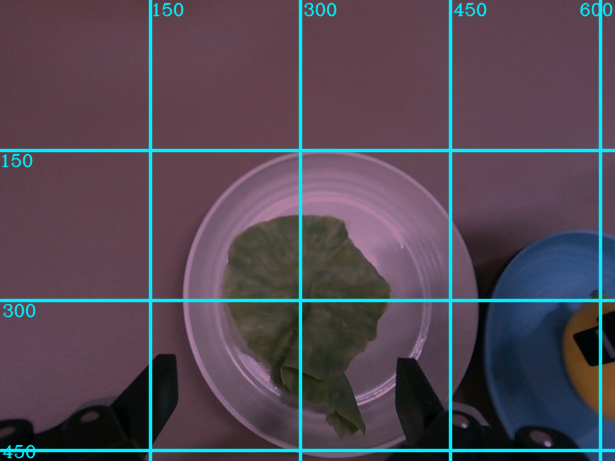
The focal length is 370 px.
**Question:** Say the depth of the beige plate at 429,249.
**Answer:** Around 0.272 m.

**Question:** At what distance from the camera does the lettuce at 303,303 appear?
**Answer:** About 0.244 m from the camera.

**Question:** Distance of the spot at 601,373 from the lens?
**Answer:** I'd say 0.240 m.

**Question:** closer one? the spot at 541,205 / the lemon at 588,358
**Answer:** The lemon at 588,358 is nearer.

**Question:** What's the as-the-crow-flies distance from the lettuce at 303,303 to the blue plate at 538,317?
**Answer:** approx 0.188 m

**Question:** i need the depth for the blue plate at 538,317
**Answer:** Somewhere near 0.287 m.

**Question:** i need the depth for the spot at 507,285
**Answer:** Approximately 0.281 m.

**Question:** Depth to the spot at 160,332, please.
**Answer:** 0.236 m or so.

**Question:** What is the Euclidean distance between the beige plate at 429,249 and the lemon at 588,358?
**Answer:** It comes to 0.123 m.

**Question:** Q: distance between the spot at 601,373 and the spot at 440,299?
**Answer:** Estimated: 0.108 m.

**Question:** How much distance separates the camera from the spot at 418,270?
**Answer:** The depth is 0.274 m.

